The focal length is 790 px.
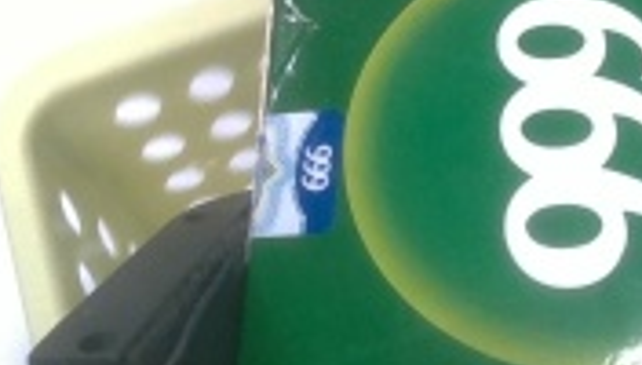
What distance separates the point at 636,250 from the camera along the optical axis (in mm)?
73

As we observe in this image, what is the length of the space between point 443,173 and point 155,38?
10.0cm

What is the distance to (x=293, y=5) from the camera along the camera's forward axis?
0.299 ft

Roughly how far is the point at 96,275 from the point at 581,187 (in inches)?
4.26

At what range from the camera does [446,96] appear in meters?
0.083

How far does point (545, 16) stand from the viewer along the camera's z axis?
0.279ft

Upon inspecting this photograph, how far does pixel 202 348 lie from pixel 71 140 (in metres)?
0.104

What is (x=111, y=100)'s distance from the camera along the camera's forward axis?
16.9cm

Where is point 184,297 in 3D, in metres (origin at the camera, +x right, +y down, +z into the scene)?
(-0.011, 0.010, 0.074)

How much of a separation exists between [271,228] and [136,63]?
93mm

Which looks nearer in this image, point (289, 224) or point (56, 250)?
point (289, 224)

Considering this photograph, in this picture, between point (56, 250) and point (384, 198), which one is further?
point (56, 250)

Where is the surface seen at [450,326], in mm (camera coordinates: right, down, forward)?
(12, 14, 74)

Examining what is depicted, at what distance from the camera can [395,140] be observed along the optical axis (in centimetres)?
8.3

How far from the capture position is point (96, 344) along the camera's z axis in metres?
0.068

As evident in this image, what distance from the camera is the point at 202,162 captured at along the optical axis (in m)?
0.197

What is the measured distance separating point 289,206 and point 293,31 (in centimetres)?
2.0

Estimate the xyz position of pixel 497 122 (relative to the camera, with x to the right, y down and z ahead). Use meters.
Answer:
(0.018, -0.006, 0.081)

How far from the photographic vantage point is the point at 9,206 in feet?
0.496

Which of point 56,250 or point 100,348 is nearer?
point 100,348
